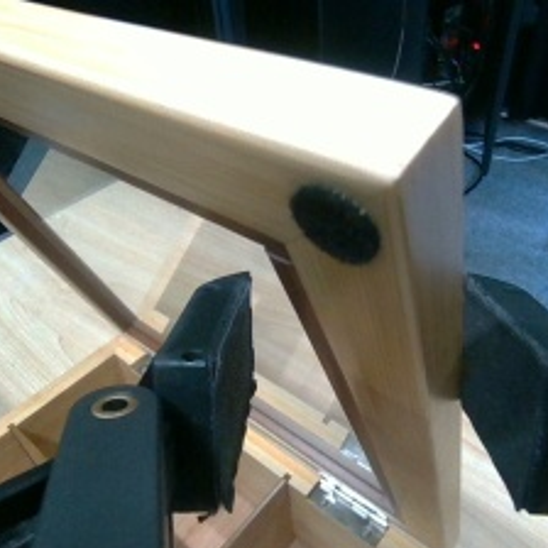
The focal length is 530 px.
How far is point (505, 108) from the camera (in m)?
1.931
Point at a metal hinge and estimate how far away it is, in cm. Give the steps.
Position in the image: (365, 519)
Edges: (316, 484), (383, 533)
Apparent size = sqrt((383 - 316)^2 + (533 - 484)^2) = 83 px
Physical size ≈ 3.7 cm
Depth = focal length * physical size / apparent size = 530 * 3.7 / 83 = 23.6 cm
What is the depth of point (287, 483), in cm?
25.4
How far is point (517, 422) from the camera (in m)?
0.079
